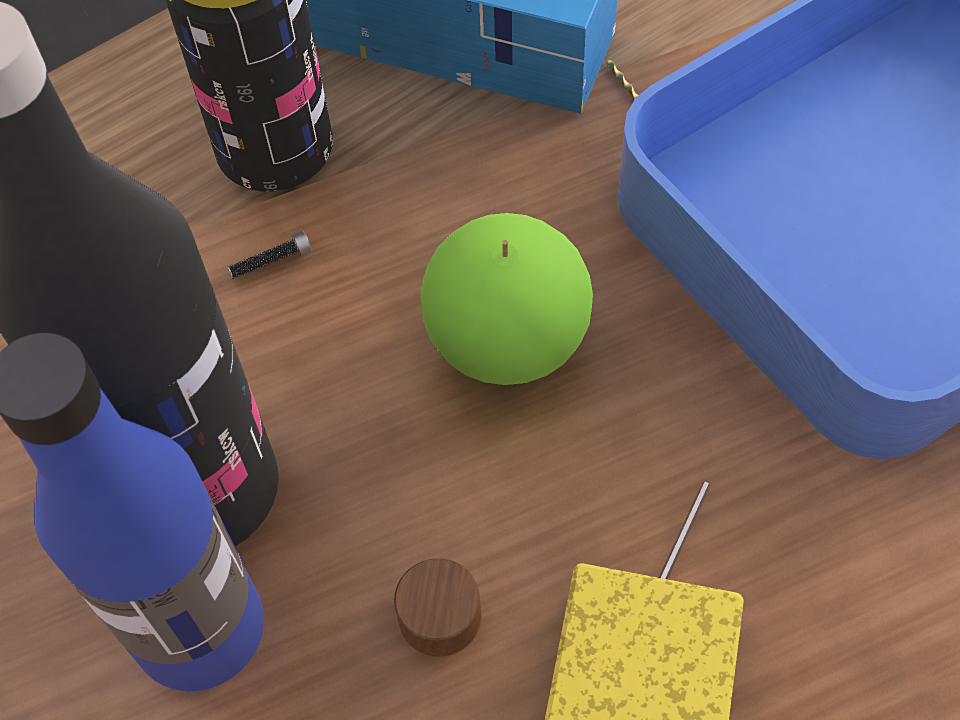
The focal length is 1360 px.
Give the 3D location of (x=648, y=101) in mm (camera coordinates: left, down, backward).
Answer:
(-84, -130, -680)

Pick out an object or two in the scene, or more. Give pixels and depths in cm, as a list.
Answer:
- bolt [272, 255]: 69.8 cm
- bottle [121, 289]: 45.5 cm

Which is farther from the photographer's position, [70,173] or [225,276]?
[225,276]

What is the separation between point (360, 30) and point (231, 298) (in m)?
0.173

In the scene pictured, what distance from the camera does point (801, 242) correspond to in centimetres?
69.8

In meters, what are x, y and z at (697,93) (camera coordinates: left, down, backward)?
(-0.113, -0.139, -0.707)

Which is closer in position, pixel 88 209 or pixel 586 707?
pixel 88 209

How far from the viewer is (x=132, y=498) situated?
458 mm

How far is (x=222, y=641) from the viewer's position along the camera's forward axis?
563mm

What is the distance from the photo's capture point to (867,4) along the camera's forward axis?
2.455 ft

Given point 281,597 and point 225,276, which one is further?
point 225,276

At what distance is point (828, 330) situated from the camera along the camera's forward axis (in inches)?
26.46

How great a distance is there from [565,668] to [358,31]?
0.381 metres

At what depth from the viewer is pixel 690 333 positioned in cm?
67.7

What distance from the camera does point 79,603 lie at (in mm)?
617

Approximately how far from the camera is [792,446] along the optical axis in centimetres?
64.5

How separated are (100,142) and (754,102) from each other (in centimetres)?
36.1

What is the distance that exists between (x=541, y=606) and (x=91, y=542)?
0.222 m
